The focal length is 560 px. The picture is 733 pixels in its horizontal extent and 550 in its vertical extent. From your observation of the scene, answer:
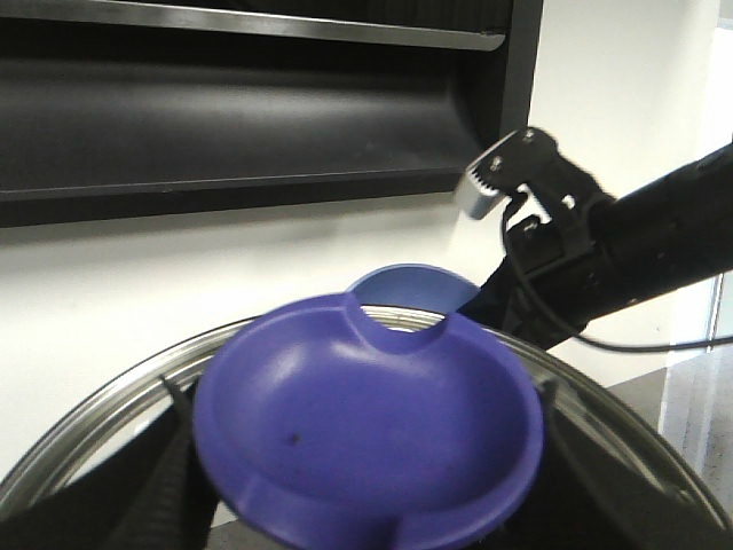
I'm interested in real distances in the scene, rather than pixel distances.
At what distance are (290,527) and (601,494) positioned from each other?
3.7 centimetres

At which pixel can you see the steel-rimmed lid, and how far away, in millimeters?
(104, 400), 151 millimeters

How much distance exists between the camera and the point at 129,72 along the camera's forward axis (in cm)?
37.4

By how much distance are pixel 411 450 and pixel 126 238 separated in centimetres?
38.1

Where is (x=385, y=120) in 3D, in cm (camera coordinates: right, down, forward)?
(1.5, -11.0, 47.2)

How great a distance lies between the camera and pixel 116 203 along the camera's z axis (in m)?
0.350

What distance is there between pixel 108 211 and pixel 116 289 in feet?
0.305

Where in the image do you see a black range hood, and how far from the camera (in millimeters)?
(229,104), 406 millimeters

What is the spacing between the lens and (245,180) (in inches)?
15.30

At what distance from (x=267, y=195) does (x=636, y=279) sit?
242 millimetres

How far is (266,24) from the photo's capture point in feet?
1.231

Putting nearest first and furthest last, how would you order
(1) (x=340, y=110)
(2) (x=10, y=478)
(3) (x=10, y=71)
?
(2) (x=10, y=478)
(3) (x=10, y=71)
(1) (x=340, y=110)

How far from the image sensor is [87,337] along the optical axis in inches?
16.55

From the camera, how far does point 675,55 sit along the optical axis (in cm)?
68.4

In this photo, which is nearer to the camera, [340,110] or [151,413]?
[151,413]

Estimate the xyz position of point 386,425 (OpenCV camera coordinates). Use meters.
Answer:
(0.003, 0.028, 0.091)

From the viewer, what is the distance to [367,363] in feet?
0.325

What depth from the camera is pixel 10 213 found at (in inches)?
12.75
